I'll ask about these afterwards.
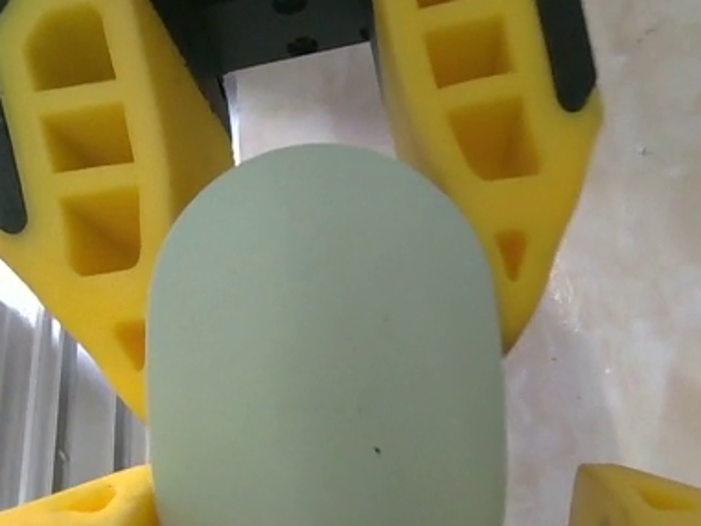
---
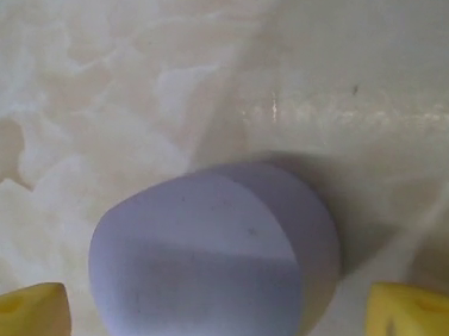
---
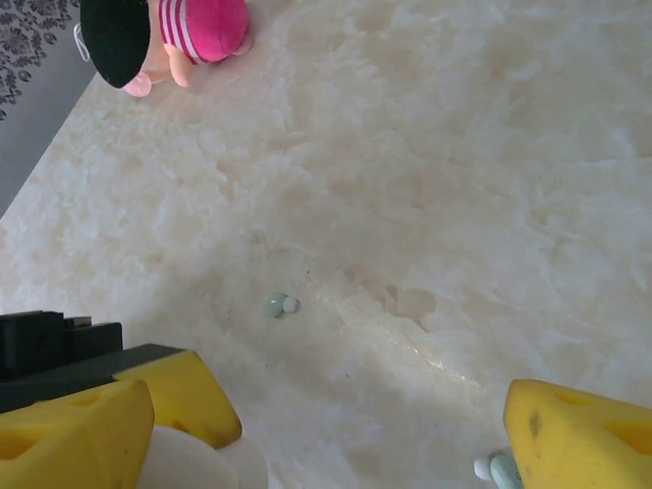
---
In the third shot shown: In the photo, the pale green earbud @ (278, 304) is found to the left of the gripper.
